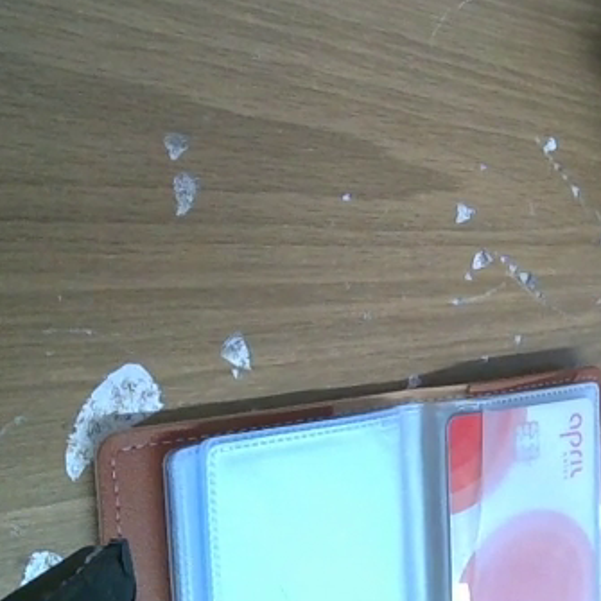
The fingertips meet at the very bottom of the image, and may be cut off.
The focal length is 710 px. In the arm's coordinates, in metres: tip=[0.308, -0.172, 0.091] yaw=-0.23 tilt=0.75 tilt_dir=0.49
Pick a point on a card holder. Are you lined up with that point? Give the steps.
Card holder: at (386, 573)
Spot straight below the gripper: (199, 500)
Gap right in the image ≈ 0.051 m
Gap up in the image ≈ -0.026 m
Image right, in the arm's axes = (cos(yaw), sin(yaw)) = (cos(-0.23), sin(-0.23)) = (0.974, -0.228)
Image up, in the arm's axes = (-sin(yaw), cos(yaw)) = (0.228, 0.974)
Move = gap right · image right + gap up · image up = 0.051 · (0.974, -0.228) + (-0.026) · (0.228, 0.974) = (0.044, -0.037) m
Goal = tip + move = (0.308, -0.172) + (0.044, -0.037) = (0.352, -0.209) m
Length of the move = √(0.044² + (-0.037)²) = 0.057 m
Lined up (within 0.02 m)? 0.057 ≥ 0.02, so no
